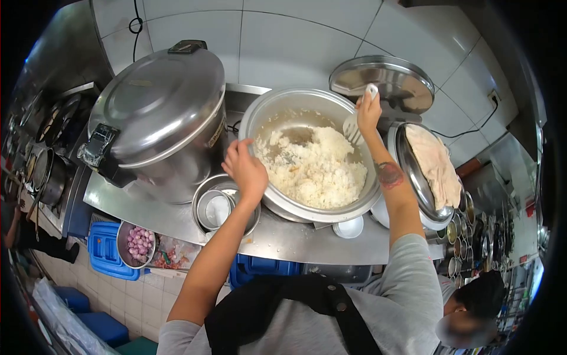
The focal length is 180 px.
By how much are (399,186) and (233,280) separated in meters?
0.767

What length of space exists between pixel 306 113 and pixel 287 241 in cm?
46.2

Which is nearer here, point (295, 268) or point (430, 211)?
point (430, 211)

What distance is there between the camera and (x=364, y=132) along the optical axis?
1.369 feet

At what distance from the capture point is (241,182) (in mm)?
371

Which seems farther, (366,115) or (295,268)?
(295,268)

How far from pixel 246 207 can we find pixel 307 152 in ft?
1.034

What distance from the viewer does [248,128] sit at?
45.0cm

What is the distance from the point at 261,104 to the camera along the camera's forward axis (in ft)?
1.548

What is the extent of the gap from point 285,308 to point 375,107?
0.481 m

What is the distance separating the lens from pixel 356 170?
1.790 ft

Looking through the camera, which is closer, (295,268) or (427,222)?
(427,222)

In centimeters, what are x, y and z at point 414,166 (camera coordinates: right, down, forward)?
(42.7, -5.7, 44.2)

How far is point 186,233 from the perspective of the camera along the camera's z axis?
1.822 feet

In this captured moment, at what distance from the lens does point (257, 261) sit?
2.736 feet

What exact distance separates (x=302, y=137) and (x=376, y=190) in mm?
328

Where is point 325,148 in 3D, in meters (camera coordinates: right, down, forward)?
(0.168, -0.124, 0.601)

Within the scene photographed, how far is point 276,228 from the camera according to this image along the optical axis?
24.41 inches

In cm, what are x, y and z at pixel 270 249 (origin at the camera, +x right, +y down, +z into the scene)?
(-2.2, 22.0, 59.0)

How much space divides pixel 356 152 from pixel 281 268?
0.643 m

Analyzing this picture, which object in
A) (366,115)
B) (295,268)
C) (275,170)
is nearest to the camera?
(366,115)

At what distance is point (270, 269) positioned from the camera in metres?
0.832

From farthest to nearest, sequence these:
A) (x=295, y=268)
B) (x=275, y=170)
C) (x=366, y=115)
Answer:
(x=295, y=268)
(x=275, y=170)
(x=366, y=115)
